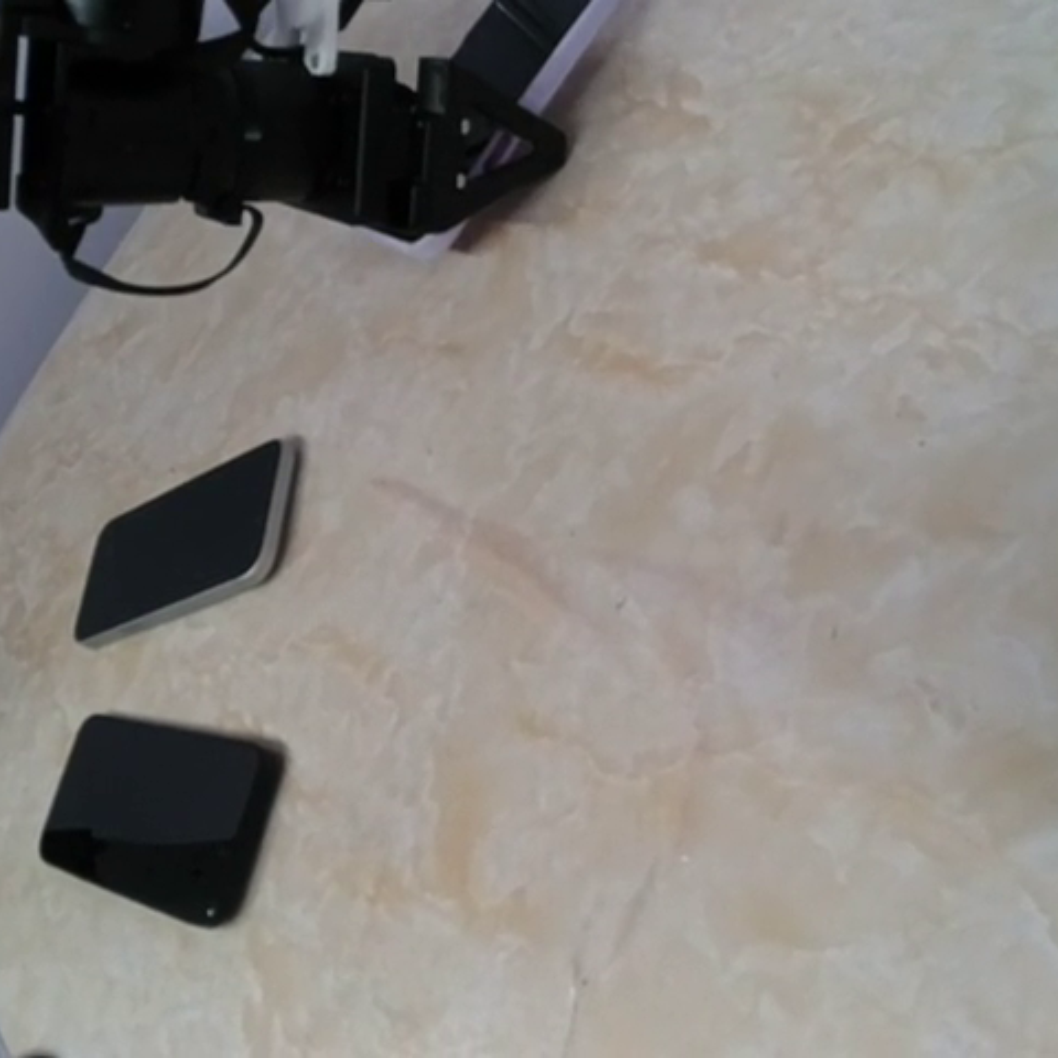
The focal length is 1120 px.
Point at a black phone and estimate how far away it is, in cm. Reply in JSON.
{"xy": [162, 805], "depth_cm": 42.7}
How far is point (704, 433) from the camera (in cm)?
36.1
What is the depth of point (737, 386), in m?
0.361
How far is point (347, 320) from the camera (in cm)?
51.7
